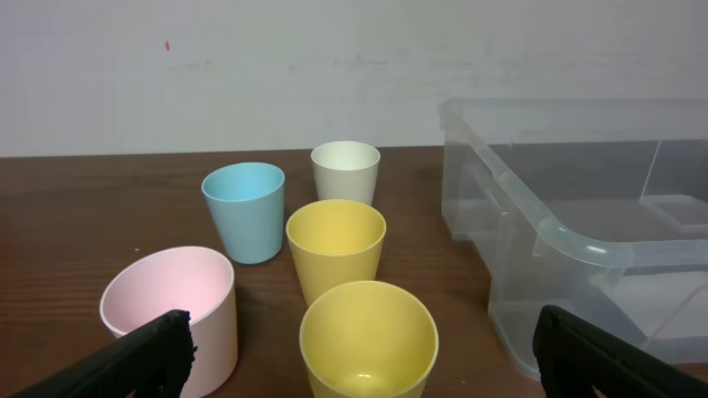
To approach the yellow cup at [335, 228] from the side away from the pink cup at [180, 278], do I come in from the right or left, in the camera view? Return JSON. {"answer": "right"}
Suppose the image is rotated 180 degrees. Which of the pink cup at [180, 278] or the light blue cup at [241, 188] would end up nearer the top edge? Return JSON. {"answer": "the pink cup"}
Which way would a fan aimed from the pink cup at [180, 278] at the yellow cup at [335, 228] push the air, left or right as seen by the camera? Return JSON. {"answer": "right"}
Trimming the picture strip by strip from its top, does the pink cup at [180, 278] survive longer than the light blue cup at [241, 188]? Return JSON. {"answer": "yes"}
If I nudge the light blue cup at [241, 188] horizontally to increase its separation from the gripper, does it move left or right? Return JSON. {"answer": "left"}
